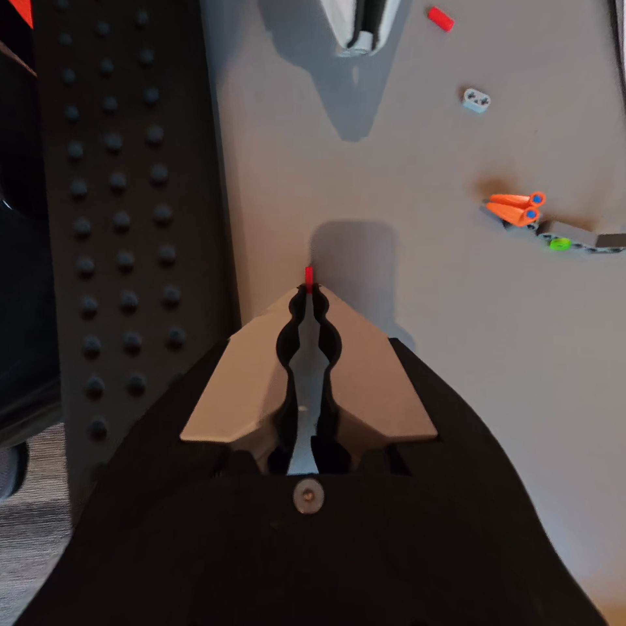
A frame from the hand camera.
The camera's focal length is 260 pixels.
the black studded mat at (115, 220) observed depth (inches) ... 5.5
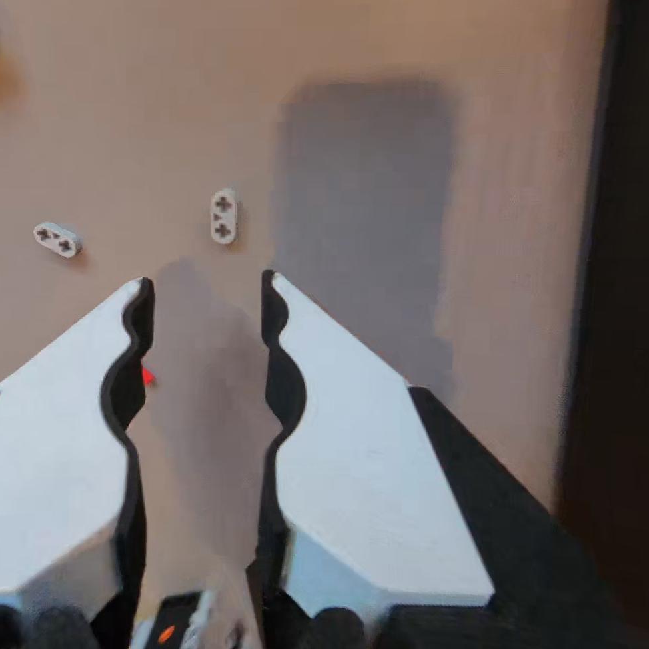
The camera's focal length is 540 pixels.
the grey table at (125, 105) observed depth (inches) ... 5.7
